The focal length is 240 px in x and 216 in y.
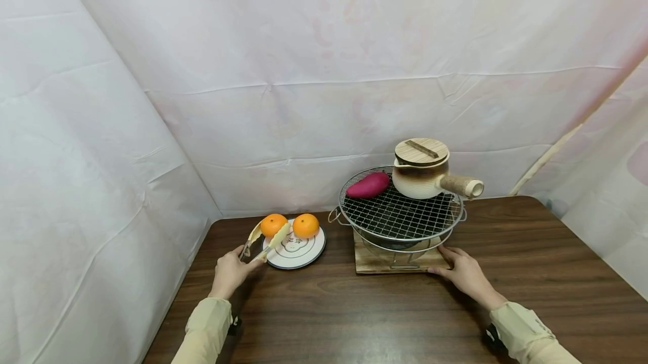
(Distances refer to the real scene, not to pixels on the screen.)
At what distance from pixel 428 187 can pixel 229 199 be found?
55.4 centimetres

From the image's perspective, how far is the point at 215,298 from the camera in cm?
42.4

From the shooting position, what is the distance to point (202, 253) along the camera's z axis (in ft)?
2.226

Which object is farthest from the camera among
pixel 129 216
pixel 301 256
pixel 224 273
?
pixel 301 256

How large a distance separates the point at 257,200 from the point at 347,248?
30.8 cm

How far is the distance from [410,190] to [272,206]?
1.383 ft

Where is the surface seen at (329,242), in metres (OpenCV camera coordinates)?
(0.010, 0.190, 0.659)

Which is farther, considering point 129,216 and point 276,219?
point 276,219

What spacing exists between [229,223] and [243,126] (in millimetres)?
406

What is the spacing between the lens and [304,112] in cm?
50.0

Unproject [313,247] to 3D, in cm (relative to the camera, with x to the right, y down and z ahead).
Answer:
(-3.4, 19.6, 62.8)

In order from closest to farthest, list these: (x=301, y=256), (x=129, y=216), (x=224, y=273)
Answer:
1. (x=129, y=216)
2. (x=224, y=273)
3. (x=301, y=256)

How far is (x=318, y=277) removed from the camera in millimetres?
573

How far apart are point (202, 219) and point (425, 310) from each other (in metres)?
0.642

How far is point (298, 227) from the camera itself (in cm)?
64.4

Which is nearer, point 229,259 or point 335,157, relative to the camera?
point 229,259

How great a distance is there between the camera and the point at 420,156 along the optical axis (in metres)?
0.446

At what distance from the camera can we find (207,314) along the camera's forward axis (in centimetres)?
39.7

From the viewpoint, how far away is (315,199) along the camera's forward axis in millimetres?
703

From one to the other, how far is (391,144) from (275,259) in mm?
437

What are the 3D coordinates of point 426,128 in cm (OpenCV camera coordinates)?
(22.6, -13.1, 52.8)

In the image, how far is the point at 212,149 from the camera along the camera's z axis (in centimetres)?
56.3

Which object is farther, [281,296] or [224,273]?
[281,296]
